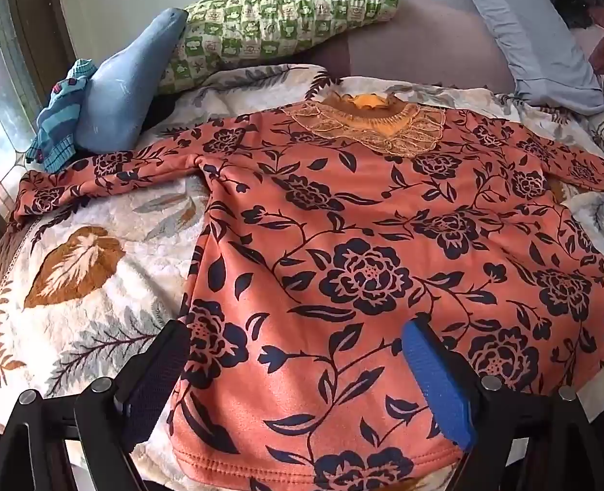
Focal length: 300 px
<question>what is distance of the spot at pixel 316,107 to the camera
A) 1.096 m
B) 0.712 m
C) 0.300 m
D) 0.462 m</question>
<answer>D)</answer>
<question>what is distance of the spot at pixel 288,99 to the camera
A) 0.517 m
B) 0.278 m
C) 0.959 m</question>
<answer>A)</answer>
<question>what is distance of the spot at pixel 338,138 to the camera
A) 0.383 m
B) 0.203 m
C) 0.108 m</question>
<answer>A)</answer>
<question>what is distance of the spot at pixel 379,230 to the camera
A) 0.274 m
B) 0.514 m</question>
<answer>A)</answer>
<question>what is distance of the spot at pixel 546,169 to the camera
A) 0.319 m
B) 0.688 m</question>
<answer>A)</answer>
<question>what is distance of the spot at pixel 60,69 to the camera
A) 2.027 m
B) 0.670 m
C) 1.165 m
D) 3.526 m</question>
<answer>B)</answer>
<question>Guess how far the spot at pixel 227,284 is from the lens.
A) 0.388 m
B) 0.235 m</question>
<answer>B)</answer>
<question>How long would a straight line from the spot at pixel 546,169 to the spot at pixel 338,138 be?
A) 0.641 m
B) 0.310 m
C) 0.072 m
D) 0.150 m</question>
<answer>B)</answer>
